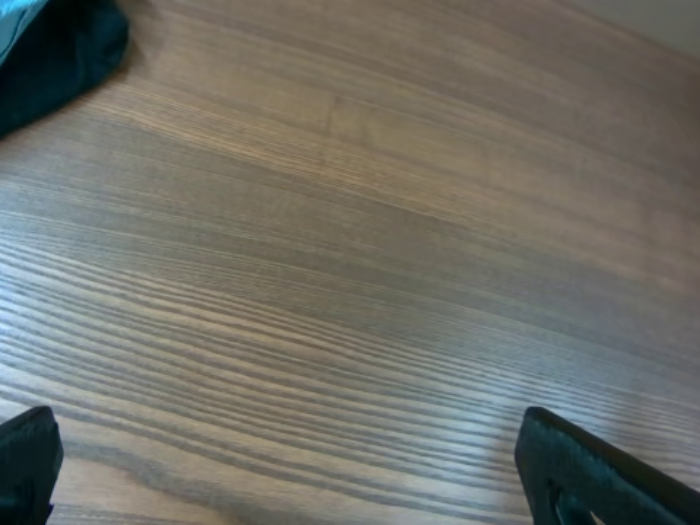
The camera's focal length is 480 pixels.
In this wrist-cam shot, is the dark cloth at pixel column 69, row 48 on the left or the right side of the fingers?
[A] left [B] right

A

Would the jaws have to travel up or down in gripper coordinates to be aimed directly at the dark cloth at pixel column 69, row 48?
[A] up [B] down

A

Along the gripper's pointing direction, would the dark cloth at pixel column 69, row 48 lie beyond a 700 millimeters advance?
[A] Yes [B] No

B

